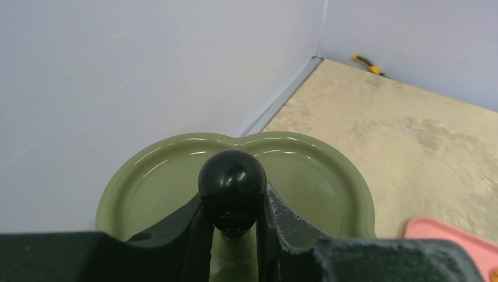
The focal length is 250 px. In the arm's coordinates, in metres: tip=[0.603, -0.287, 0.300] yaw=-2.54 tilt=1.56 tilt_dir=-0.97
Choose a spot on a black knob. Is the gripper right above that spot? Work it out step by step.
Black knob: pixel (232, 176)
Going straight down, the gripper lands at: (239, 186)
Error right in the picture ≈ 0.002 m
Error up in the picture ≈ -0.020 m, after correcting for the viewing angle (in raw pixels, the point is above the landing spot)
Picture right, in the arm's axes = (cos(yaw), sin(yaw)) = (cos(-2.54), sin(-2.54)) = (-0.824, -0.566)
Picture up, in the arm's axes = (-sin(yaw), cos(yaw)) = (0.566, -0.824)
Move = error right × picture right + error up × picture up = 0.002 × (-0.824, -0.566) + (-0.020) × (0.566, -0.824) = (-0.013, 0.015) m
New position = tip + move = (0.603, -0.287) + (-0.013, 0.015) = (0.590, -0.272) m
Distance to move = √((-0.013)² + 0.015²) = 0.01985 m
Lined up (within 0.02 m)? 0.01985 < 0.02, so yes
